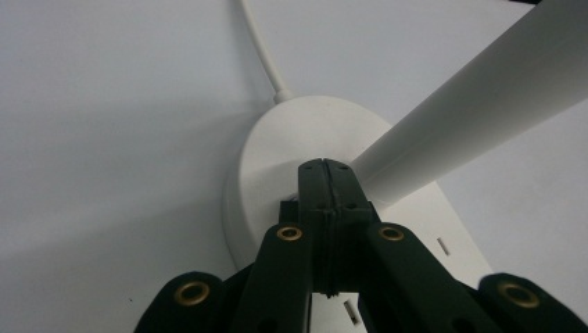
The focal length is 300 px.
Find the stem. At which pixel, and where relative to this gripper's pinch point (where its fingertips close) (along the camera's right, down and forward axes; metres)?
[477, 104], offset (0.034, -0.022, -0.043)

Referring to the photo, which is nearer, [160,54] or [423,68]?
[160,54]

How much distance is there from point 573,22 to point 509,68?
0.012 m

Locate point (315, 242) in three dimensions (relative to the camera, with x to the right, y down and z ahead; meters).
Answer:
(0.005, 0.019, 0.077)

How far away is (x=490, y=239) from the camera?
0.195 meters

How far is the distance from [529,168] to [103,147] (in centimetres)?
30.9

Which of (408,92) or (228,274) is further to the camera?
(408,92)

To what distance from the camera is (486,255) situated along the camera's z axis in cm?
18.6

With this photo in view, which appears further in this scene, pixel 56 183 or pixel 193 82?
pixel 193 82

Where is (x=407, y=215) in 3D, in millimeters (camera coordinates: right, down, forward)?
(49, 21, 129)

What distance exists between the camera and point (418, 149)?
3.41 inches

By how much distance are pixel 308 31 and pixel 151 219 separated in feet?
0.542

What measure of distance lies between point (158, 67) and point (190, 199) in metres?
0.071

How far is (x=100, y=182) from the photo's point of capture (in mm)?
115

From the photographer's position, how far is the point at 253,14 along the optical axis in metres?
0.181

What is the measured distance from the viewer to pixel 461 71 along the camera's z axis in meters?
0.075

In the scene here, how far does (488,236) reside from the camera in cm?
19.5

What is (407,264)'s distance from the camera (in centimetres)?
6.1
